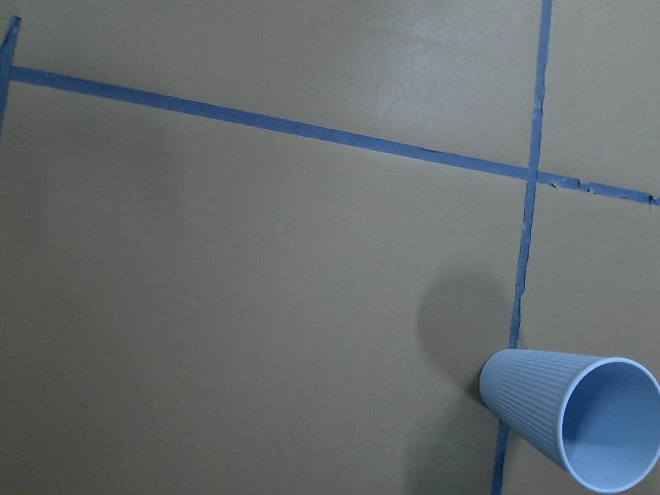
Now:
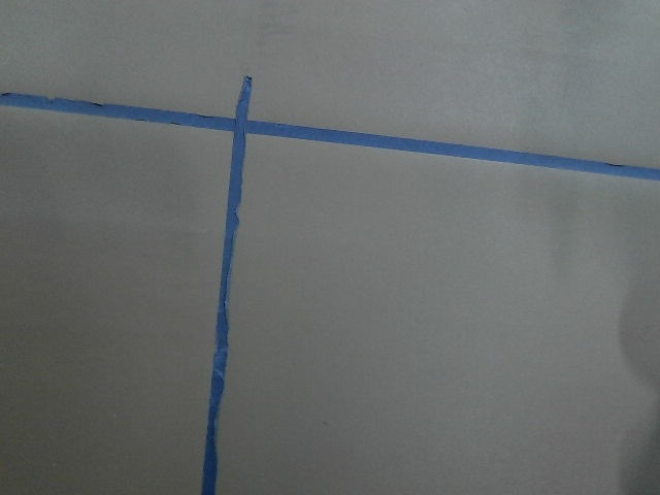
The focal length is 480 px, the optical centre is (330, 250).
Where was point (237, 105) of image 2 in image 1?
[2, 48]
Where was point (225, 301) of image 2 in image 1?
out of view
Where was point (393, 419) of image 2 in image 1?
[165, 400]
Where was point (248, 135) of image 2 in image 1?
[11, 83]
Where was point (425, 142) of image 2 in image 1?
[221, 107]
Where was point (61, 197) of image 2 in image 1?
out of view
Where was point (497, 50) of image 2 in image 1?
[309, 15]
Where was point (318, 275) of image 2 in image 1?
[86, 244]
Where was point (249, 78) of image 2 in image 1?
[17, 19]
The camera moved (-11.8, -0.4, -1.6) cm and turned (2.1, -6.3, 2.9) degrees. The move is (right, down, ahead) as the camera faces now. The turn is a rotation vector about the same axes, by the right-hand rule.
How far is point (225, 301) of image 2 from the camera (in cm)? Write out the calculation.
In image 1: out of view, so can't triangulate
Depth by eye ≈ 34.3 cm
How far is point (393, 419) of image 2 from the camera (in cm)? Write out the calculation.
In image 1: (165, 400)
Lens distortion: small
Without the rotation = (165, 400) rotated by (-2.1, 6.3, -2.9) degrees = (228, 421)
Shift in x = 228 - 393 = -165 px
Pixels from centre = 228 - 330 = -102 px
Depth = (focal length × move right - pixels from centre × move ahead) / shift = (480 × (-11.8) - (-102) × (-1.6)) / (-165) = (-5664 - 163.2) / (-165) = -5827.2 / (-165) = 35.3 cm
